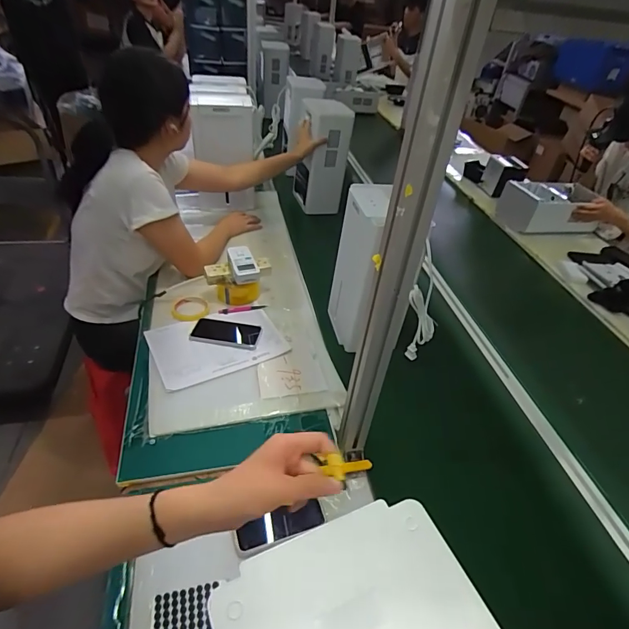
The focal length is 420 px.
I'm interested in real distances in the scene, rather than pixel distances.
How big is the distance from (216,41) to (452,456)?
7.655ft

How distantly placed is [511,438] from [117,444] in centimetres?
120.4

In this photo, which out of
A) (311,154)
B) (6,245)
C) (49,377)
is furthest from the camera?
(6,245)

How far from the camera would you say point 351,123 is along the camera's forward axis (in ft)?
4.58

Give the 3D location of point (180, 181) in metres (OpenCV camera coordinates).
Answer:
(-0.407, -0.406, 1.296)

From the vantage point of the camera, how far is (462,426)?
892 mm

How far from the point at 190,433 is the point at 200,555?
9.15 inches

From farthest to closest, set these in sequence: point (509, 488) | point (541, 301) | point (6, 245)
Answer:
1. point (6, 245)
2. point (541, 301)
3. point (509, 488)

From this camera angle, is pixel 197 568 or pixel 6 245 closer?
pixel 197 568

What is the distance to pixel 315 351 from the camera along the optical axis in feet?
3.29

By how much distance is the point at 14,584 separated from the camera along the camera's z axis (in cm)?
34.5

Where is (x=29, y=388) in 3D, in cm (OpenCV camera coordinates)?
(-108.0, 28.2, 160.9)

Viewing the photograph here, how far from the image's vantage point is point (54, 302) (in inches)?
77.53

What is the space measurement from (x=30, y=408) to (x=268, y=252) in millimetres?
1120

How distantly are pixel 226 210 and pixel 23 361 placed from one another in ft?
3.30

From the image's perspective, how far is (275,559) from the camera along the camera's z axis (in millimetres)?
334

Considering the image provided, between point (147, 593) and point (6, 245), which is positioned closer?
point (147, 593)

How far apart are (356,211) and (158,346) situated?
1.782ft

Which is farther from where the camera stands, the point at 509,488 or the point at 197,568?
the point at 509,488

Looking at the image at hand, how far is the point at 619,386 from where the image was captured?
3.538 ft

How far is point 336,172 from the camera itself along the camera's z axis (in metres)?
1.53

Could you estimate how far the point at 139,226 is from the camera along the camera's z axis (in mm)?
1016

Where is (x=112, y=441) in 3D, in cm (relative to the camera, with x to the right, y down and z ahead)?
(-67.0, 42.0, 139.9)
